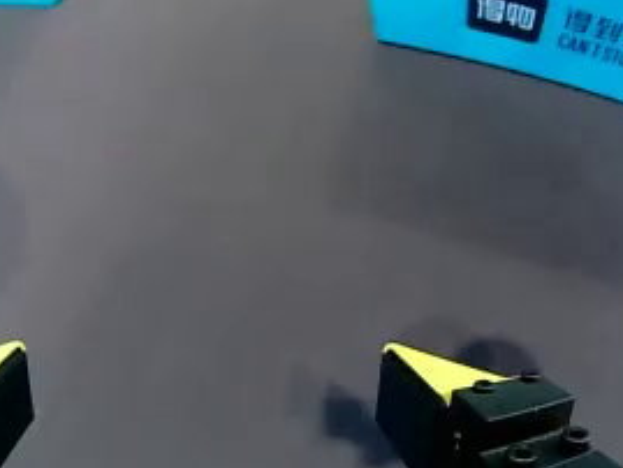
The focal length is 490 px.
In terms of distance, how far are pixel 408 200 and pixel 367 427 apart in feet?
0.538

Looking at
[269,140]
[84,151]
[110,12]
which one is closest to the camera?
[269,140]

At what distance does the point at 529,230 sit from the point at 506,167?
50mm

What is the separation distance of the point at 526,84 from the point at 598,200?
107 mm

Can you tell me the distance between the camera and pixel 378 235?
354mm

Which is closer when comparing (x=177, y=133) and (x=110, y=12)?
(x=177, y=133)

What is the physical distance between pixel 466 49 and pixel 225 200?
0.229 m

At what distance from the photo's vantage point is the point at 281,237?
0.369m

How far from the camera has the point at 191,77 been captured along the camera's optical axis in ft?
1.387

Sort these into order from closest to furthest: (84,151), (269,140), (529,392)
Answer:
(529,392)
(269,140)
(84,151)

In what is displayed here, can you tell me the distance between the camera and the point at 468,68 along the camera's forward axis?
14.44 inches

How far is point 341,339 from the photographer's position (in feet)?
1.121

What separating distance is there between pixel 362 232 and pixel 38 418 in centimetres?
32.8

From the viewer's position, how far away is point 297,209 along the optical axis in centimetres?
37.1

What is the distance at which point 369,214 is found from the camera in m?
0.359

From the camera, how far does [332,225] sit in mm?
363

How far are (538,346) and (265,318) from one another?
0.657ft

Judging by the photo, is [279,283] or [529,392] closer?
[529,392]

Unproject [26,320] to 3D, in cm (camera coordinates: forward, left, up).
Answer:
(39.9, 26.3, -9.0)

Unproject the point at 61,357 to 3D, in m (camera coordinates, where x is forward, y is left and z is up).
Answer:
(0.382, 0.215, -0.116)

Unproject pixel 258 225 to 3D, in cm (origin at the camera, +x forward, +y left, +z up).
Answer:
(37.4, 4.1, 0.6)

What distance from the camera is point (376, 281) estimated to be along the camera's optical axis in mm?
347

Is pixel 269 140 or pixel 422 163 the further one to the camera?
pixel 269 140
